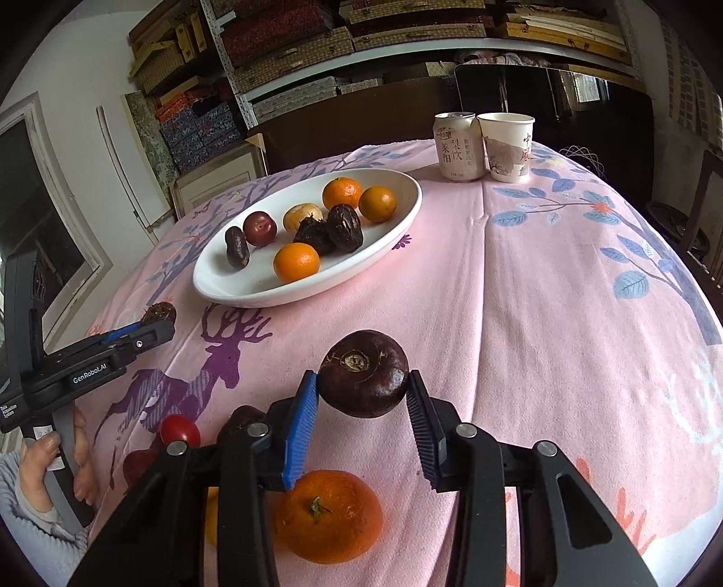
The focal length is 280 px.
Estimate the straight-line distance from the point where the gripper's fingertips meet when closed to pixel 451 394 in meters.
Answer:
0.05

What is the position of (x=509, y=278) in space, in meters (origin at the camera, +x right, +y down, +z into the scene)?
(0.105, -0.022, 0.180)

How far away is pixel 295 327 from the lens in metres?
0.21

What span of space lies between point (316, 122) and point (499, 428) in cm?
122.3

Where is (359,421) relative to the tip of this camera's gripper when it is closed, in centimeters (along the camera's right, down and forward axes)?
(-0.3, 2.5, 1.3)

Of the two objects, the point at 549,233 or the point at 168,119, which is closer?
the point at 549,233

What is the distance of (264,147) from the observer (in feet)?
3.42

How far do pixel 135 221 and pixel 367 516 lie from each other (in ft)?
5.30

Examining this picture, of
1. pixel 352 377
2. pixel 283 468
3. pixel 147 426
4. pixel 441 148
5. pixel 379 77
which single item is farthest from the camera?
pixel 379 77

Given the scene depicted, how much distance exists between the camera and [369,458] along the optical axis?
125 mm

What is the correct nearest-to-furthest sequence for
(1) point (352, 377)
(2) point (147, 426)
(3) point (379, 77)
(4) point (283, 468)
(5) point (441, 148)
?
(4) point (283, 468)
(1) point (352, 377)
(2) point (147, 426)
(5) point (441, 148)
(3) point (379, 77)

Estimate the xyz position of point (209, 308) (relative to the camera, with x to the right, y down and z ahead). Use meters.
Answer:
(-0.160, 0.000, 0.260)

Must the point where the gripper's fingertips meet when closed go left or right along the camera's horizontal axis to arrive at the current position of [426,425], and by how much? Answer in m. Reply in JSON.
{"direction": "right", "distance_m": 0.019}

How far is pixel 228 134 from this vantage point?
1.09m

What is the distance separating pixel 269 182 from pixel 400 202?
0.38 metres

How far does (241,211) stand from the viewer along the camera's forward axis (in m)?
0.47

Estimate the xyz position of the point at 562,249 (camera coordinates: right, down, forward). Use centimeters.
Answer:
(16.0, -4.7, 17.9)

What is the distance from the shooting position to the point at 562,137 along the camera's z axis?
1490 millimetres

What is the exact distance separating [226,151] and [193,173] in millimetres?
214

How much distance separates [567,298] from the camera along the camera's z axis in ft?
0.49

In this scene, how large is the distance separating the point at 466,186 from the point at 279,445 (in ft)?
1.11

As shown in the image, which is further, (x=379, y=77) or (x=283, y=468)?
(x=379, y=77)

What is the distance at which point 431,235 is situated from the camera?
0.24 meters

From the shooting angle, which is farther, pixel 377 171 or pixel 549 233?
pixel 377 171

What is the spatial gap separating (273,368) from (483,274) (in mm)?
166

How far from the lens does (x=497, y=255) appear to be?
20.0 cm

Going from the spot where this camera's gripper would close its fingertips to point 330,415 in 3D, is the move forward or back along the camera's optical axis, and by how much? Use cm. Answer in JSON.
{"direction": "forward", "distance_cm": 2.0}
